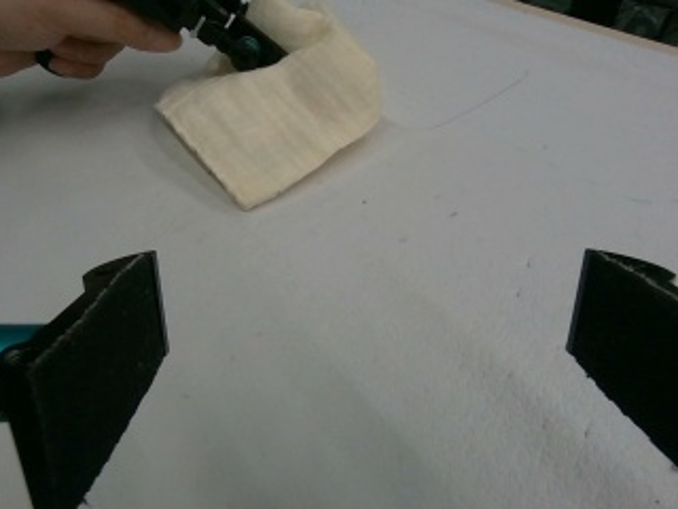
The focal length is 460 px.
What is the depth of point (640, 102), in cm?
29.9
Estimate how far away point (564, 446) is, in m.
0.146
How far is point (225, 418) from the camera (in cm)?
15.3
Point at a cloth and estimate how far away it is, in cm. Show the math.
Location: (287, 100)
Edges: (203, 163), (347, 34)
Size in the image = sqrt((347 - 203)**2 + (163 - 34)**2) = 193 px
Actual size ~ 11.1 cm
Depth = focal length * actual size / size in the image = 460 * 11.1 / 193 = 26.5 cm
